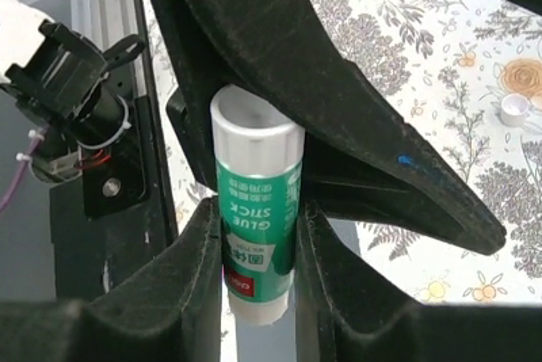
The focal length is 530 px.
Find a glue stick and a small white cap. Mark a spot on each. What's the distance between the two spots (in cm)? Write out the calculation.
Glue stick: at (258, 141), depth ≈ 10.6 cm
Small white cap: at (514, 106), depth ≈ 43.5 cm
Offset in the image plane ≈ 20.5 cm
Depth offset = 43.5 - 10.6 = 32.9 cm
Distance = √(offset in the image plane² + depth offset²) = √(20.5² + 32.9²) = 38.8 cm
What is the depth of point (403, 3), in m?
0.53
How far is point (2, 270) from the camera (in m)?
0.54
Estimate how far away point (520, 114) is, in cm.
42.8
